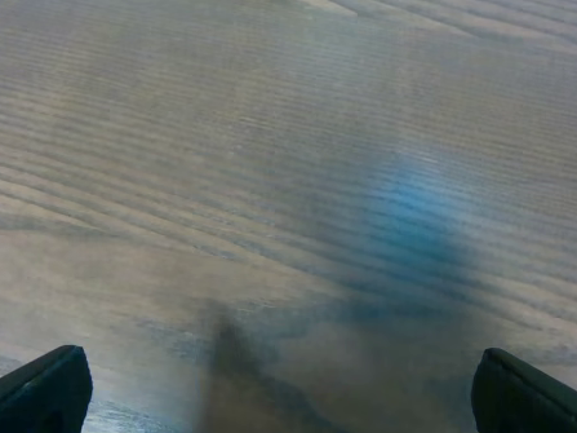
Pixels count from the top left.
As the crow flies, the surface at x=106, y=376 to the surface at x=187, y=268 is 5 centimeters.
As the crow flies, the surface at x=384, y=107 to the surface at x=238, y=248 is 11 centimeters.
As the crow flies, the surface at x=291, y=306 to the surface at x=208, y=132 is 10 centimeters.
